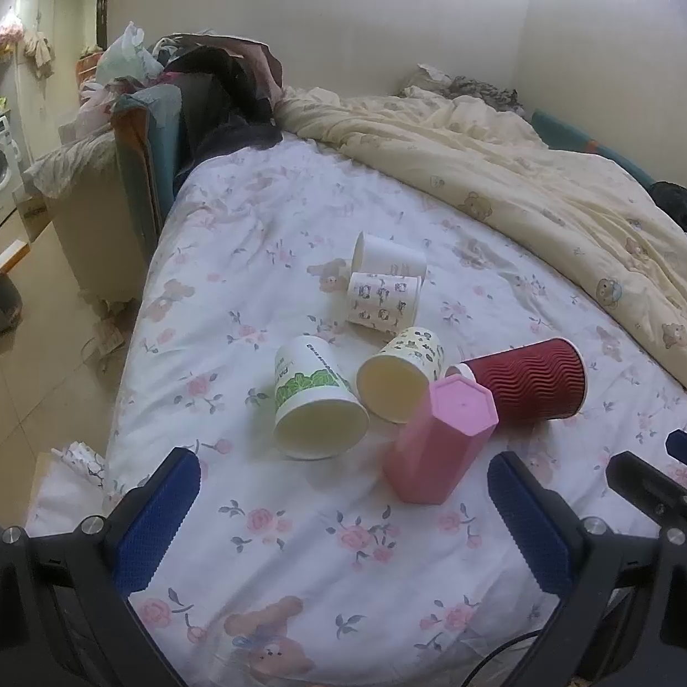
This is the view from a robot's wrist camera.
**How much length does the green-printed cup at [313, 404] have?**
3.9 inches

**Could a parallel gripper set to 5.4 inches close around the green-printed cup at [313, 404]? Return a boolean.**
true

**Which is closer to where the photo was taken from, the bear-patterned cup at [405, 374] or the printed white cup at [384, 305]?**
the bear-patterned cup

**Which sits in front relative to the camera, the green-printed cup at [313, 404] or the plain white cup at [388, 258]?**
the green-printed cup

